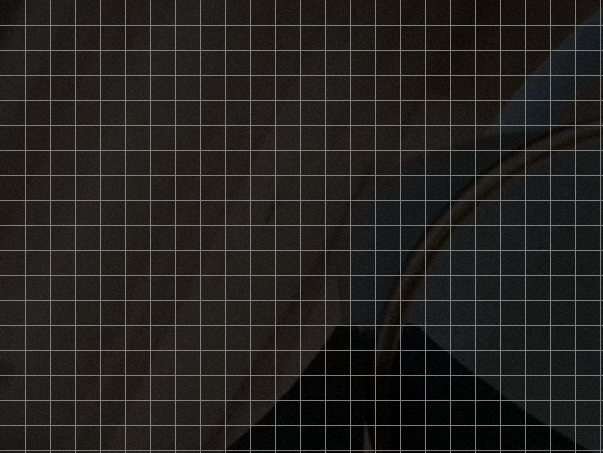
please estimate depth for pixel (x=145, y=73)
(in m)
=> 0.331
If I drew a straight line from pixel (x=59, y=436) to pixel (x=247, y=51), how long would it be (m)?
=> 0.242
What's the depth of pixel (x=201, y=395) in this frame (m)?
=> 0.310
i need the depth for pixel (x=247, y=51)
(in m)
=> 0.328
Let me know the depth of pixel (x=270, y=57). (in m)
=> 0.327
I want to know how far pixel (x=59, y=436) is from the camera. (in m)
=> 0.312
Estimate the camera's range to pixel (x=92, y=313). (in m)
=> 0.316
